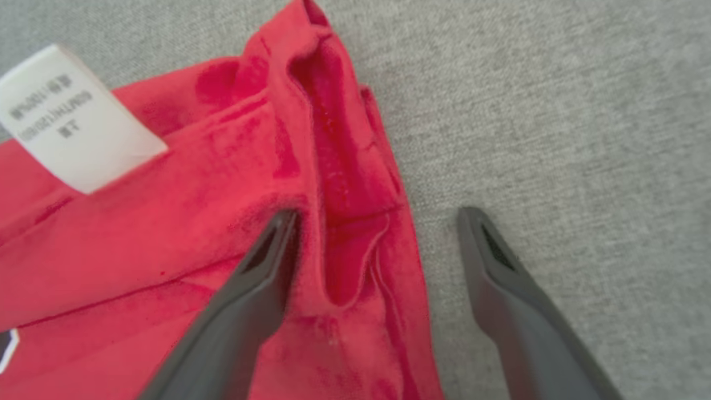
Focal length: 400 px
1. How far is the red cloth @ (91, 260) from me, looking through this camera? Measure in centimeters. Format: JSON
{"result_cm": 11.7}
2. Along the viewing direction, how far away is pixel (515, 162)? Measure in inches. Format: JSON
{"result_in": 3.6}
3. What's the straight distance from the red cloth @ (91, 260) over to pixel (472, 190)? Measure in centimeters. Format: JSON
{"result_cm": 11.0}
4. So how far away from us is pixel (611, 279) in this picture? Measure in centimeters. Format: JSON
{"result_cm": 8.4}
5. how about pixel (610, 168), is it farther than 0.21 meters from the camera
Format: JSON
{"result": false}
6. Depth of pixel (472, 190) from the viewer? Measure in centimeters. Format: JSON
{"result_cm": 9.5}
